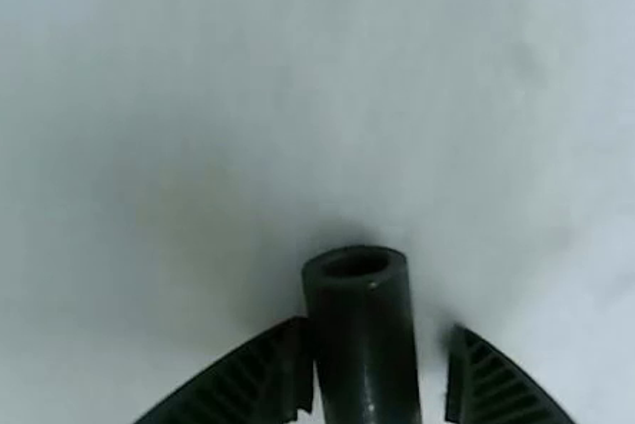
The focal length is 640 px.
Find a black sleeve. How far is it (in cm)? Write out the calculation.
Location: (365, 335)
Opposite edges: (314, 358), (415, 348)
Span in pixels = √((415 − 314)² + (358 − 348)²) = 101 px
True span ≈ 2.0 cm
Distance = focal length × true span ÷ span in pixels = 640 × 2.0 ÷ 101 = 12.7 cm
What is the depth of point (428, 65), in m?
0.124
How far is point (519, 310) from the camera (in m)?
0.145
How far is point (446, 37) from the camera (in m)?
0.123
